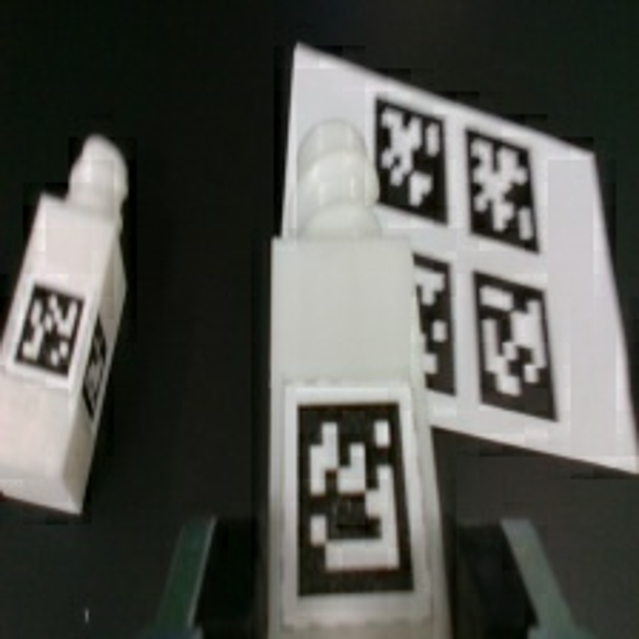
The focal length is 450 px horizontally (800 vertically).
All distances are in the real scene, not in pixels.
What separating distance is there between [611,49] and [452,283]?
0.215 m

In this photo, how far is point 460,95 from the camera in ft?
1.005

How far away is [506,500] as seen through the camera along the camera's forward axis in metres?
0.234

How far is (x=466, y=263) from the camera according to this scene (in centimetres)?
26.8

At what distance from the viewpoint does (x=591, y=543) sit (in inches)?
9.37

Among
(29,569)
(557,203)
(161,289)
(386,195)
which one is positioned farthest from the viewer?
(557,203)

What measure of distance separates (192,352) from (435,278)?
5.37 inches

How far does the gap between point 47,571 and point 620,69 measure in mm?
423

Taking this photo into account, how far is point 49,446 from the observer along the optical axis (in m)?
0.165

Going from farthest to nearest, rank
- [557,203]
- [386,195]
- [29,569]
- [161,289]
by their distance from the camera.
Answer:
[557,203] > [386,195] > [161,289] > [29,569]

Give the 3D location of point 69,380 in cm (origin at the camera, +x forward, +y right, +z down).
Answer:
(17.2, -9.7, 1.4)

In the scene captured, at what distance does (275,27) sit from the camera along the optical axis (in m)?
0.286

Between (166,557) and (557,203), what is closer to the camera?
(166,557)

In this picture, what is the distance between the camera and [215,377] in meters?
0.217

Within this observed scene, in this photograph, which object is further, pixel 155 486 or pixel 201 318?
pixel 201 318

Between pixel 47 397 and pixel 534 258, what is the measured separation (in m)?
0.263

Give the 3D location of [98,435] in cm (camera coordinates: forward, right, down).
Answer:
(19.9, -9.9, 3.0)

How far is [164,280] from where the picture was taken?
22.4 centimetres

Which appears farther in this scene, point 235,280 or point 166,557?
point 235,280

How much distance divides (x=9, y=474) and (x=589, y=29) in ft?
1.362

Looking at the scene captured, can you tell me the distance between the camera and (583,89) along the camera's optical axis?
0.338 m

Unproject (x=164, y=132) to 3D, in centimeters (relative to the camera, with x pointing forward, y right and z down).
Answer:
(24.6, -8.7, -5.6)

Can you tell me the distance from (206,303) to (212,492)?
54mm
